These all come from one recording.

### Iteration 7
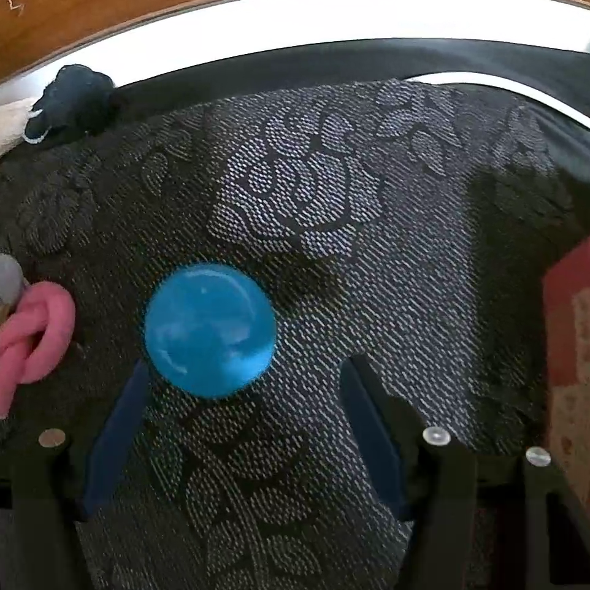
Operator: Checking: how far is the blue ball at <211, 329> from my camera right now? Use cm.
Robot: 13.2 cm

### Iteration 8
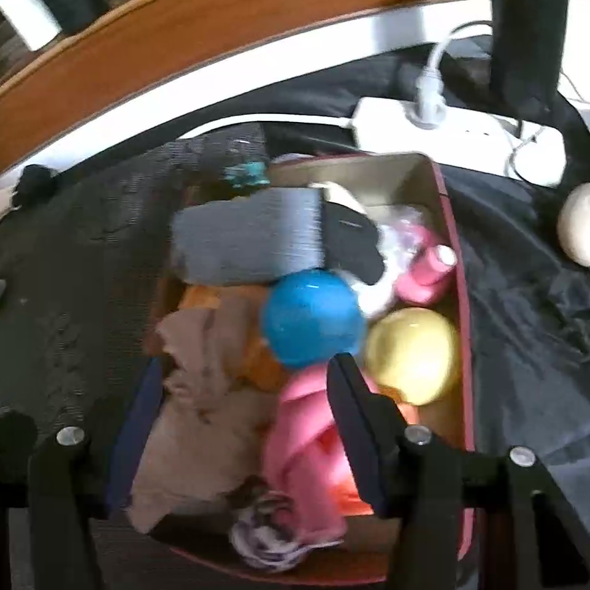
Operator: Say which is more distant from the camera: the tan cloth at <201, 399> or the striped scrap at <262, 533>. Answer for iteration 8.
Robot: The tan cloth
